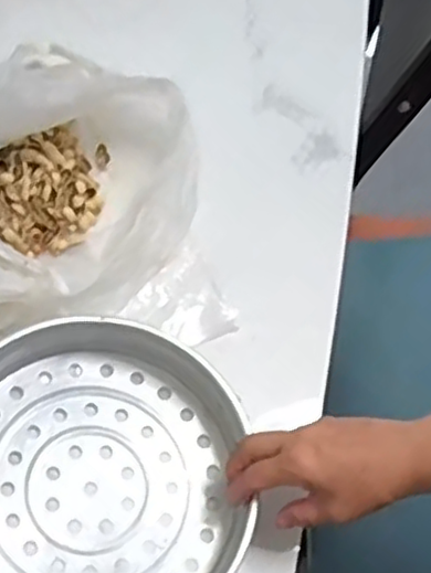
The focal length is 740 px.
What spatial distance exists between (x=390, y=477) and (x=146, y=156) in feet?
1.276

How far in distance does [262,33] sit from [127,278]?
32.8 cm

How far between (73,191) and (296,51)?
0.954 ft

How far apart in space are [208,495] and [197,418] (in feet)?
0.219

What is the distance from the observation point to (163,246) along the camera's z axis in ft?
2.233

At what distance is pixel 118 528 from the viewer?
23.32 inches

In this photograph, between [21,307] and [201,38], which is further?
[201,38]

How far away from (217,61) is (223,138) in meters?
0.080

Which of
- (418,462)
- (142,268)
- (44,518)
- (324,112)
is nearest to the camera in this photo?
(418,462)

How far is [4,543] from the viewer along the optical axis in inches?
22.60

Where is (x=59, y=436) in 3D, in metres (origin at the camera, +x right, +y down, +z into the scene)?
(-0.133, 0.128, 0.616)

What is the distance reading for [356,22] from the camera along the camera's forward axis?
0.862 m

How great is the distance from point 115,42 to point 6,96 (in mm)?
196

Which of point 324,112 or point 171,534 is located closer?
point 171,534

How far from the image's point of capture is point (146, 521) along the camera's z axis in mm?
598

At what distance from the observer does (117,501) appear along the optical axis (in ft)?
1.972

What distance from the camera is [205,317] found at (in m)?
0.680

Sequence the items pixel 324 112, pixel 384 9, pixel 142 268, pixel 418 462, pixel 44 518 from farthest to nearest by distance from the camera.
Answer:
1. pixel 384 9
2. pixel 324 112
3. pixel 142 268
4. pixel 44 518
5. pixel 418 462

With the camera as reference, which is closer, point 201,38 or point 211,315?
point 211,315

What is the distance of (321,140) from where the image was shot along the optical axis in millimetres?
782

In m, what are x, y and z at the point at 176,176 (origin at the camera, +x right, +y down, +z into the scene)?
(-0.037, -0.098, 0.701)

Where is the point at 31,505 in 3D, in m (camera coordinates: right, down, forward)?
(-0.153, 0.182, 0.591)

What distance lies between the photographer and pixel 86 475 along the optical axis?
0.606 meters
